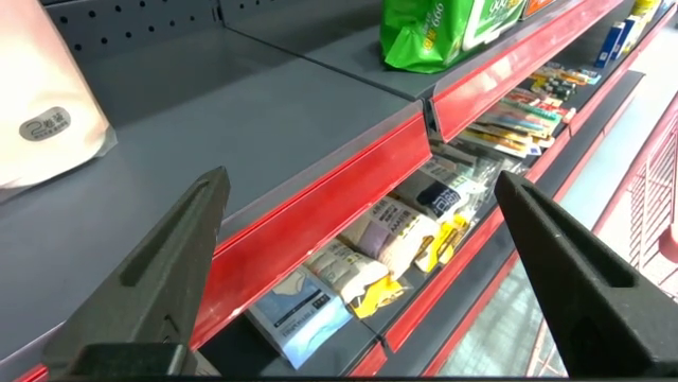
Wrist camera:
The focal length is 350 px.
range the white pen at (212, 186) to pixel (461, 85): Not in frame.
white pack in view: Yes.
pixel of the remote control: Not in view.
estimated depth of pixel (576, 263): 8.3 cm.
